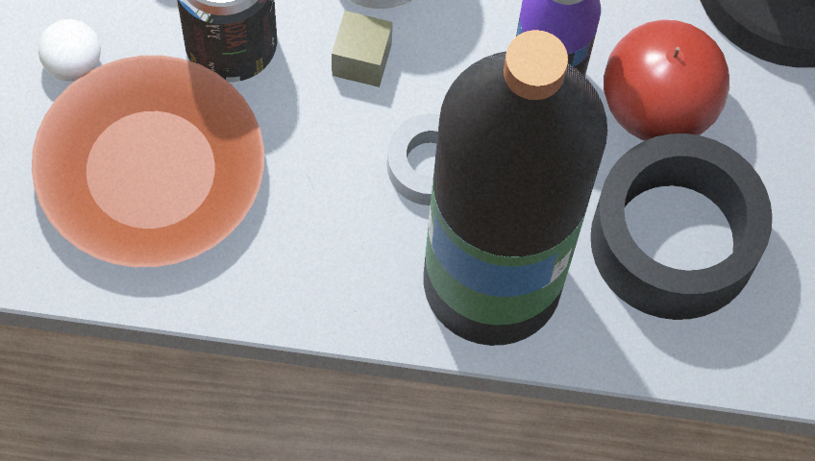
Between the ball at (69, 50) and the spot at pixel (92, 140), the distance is 6 centimeters.
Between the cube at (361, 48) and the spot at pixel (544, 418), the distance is 67 centimeters.
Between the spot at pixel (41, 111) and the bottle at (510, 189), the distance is 40 centimeters.
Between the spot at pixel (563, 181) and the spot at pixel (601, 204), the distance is 21 centimeters.
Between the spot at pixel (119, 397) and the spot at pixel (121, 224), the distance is 63 centimeters.
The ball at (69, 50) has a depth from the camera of 125 centimeters.
